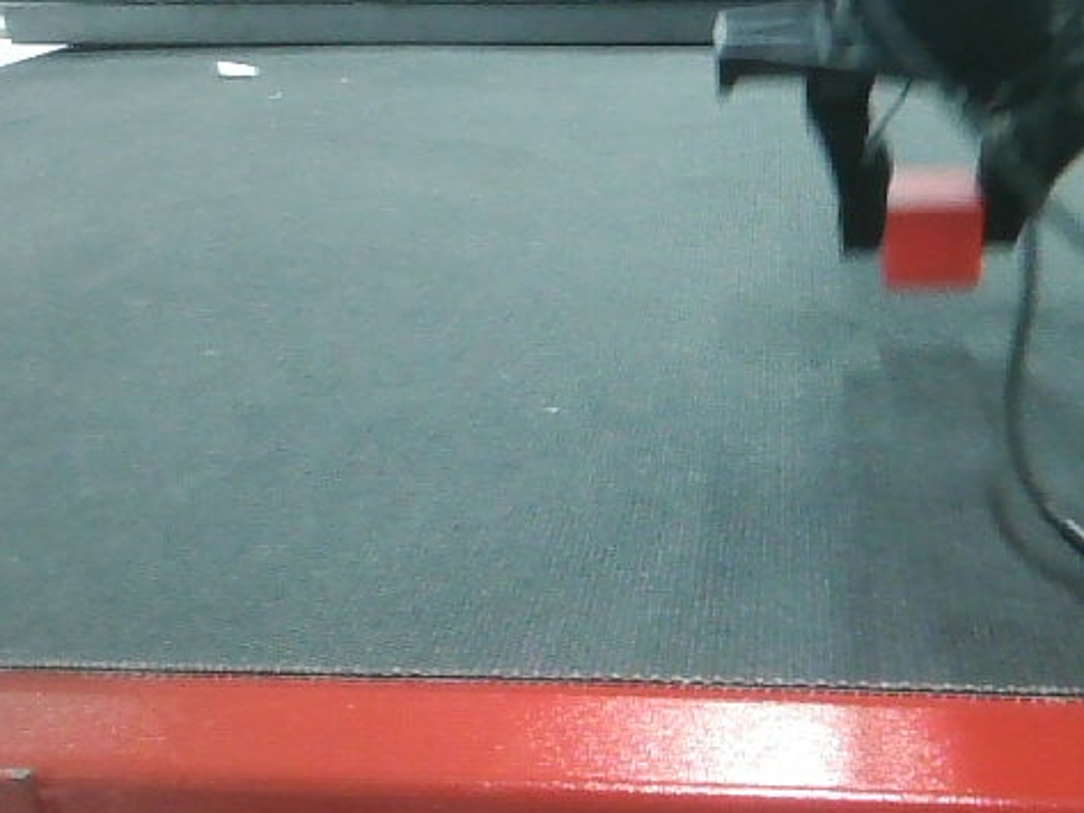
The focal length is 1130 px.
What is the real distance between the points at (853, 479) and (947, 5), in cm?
14.9
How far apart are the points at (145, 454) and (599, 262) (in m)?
0.234
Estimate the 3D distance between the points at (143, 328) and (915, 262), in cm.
32.6
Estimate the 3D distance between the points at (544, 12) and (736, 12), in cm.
18.8
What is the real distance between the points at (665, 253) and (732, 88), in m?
0.193
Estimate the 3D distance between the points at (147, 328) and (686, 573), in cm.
29.9
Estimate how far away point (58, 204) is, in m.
0.647
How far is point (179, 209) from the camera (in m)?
0.645
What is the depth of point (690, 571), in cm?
31.3
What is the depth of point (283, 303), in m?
0.505
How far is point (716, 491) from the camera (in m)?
0.352
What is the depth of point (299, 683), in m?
0.277
